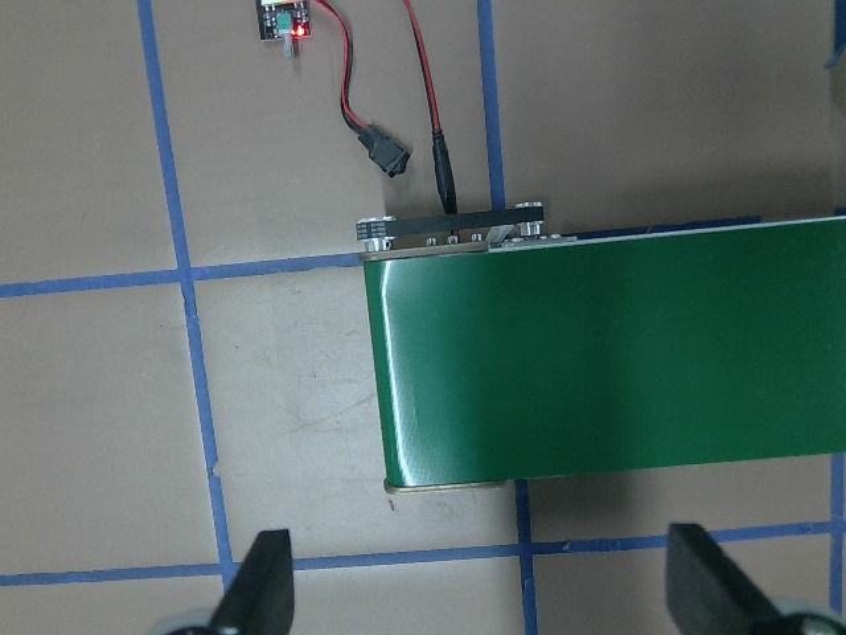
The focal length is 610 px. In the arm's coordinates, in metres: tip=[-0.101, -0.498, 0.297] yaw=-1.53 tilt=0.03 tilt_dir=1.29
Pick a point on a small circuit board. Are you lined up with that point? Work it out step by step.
Small circuit board: at (283, 20)
Going straight down, the gripper lands at: (460, 372)
Gap right in the image ≈ -0.117 m
Gap up in the image ≈ 0.238 m
Image right, in the arm's axes = (cos(yaw), sin(yaw)) = (cos(-1.53), sin(-1.53)) = (0.041, -0.999)
Image up, in the arm's axes = (-sin(yaw), cos(yaw)) = (0.999, 0.041)
Move = gap right × image right + gap up × image up = -0.117 × (0.041, -0.999) + 0.238 × (0.999, 0.041) = (0.233, 0.127) m
New position = tip + move = (-0.101, -0.498) + (0.233, 0.127) = (0.132, -0.371) m
Distance to move = √(0.233² + 0.127²) = 0.265 m
Lined up (within 0.02 m)? 0.265 ≥ 0.02, so no
